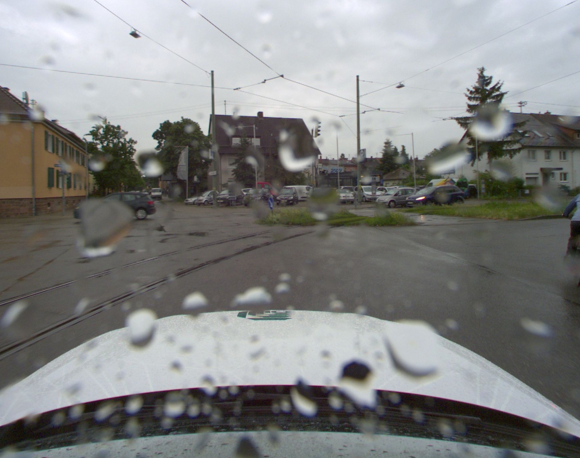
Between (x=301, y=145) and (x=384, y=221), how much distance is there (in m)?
43.7

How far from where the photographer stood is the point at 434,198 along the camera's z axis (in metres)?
24.1

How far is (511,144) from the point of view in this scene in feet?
128

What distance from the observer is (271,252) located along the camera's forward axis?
7.83 metres

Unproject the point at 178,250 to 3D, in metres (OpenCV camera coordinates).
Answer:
(-2.79, 0.53, 7.98)

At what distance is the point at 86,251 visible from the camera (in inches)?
313

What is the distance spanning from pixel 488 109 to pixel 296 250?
40553 mm

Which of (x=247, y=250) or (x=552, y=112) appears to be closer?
(x=247, y=250)

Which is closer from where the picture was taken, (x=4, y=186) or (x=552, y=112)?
(x=4, y=186)

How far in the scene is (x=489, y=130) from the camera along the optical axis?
3787cm

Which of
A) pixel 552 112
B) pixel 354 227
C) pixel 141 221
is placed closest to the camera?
pixel 354 227

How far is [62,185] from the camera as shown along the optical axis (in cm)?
2217

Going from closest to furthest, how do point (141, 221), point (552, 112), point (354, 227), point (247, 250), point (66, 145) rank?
point (247, 250) → point (354, 227) → point (141, 221) → point (66, 145) → point (552, 112)

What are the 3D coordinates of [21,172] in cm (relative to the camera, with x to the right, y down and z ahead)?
(-1852, -372, 2049)

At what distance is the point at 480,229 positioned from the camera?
12.1m

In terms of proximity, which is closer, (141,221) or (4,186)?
(141,221)

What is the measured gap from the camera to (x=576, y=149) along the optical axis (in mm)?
46309

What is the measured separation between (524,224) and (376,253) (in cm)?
873

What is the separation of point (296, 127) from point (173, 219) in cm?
4163

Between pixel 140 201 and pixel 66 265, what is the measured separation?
11.2 metres

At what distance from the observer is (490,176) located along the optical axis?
38654 millimetres

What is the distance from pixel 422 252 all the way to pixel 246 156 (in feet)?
117

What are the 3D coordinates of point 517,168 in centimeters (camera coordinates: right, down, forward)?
(2866, -782, 4397)
